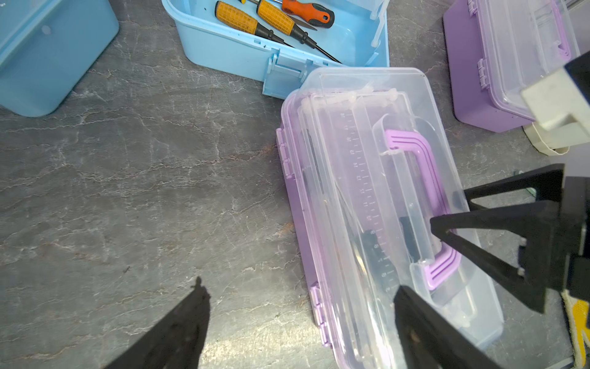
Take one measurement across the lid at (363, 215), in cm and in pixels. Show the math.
Actual span ≈ 14.2 cm
Opposite edges: (307, 232), (461, 188)
Apparent span = √((461 − 307)² + (232 − 188)²) = 160 px
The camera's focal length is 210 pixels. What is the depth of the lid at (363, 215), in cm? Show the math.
Depth = focal length × actual span ÷ apparent span = 210 × 14.2 ÷ 160 = 18.6 cm
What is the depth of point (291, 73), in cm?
25.9
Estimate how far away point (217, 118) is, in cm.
26.6
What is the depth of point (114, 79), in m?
0.237
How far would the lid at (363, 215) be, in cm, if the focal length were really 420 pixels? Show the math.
Depth = focal length × actual span ÷ apparent span = 420 × 14.2 ÷ 160 = 37.3 cm
